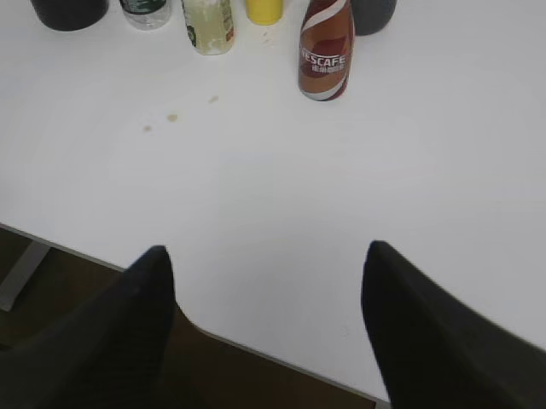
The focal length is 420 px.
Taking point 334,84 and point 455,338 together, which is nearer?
point 455,338

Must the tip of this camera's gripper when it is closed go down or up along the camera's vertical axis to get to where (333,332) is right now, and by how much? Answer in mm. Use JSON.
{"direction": "down", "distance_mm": 89}

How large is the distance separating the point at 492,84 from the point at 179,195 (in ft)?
1.198

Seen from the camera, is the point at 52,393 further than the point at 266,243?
No

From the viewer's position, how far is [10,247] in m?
1.307

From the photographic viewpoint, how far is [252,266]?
1.199 feet

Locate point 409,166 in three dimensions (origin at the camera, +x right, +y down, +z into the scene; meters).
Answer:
(0.133, -0.022, 0.417)

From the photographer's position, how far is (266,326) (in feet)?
1.107

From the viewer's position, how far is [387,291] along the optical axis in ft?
0.329

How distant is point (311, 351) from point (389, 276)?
0.823 feet

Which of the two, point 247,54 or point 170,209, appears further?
point 247,54

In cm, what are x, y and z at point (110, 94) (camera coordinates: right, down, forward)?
(-18.9, -10.9, 48.4)

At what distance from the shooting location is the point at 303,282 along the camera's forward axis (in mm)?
356

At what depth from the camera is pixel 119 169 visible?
0.426m

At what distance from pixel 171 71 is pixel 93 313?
0.459 metres

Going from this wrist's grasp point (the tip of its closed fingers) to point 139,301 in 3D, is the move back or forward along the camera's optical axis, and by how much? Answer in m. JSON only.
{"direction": "back", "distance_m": 0.029}

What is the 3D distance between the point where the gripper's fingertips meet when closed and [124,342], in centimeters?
4.7

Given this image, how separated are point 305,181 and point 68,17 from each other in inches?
14.94

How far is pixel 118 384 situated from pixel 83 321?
0.014 m

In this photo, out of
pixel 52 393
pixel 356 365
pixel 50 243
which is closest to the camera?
pixel 52 393

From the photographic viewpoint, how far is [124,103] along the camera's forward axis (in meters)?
0.475

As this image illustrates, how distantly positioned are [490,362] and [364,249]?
0.310m

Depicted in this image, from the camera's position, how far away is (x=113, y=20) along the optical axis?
1.824 feet

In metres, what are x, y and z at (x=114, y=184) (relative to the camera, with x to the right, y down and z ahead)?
(-0.159, -0.005, 0.416)

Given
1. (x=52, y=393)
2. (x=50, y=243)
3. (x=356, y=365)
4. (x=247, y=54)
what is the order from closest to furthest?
1. (x=52, y=393)
2. (x=356, y=365)
3. (x=50, y=243)
4. (x=247, y=54)

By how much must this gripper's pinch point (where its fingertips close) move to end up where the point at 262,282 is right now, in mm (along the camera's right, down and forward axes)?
(-10, 54, 236)

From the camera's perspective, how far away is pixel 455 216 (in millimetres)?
386
